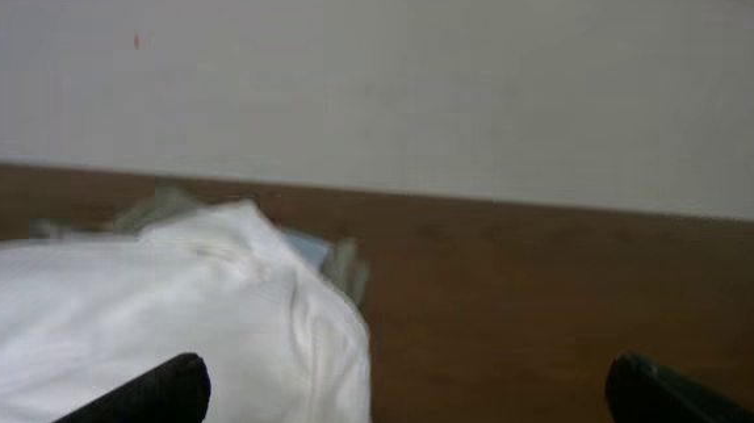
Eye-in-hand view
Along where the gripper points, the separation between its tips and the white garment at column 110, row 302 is 13.7cm.
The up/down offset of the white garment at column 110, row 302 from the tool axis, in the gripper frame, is 8.3cm down.
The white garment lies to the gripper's left.
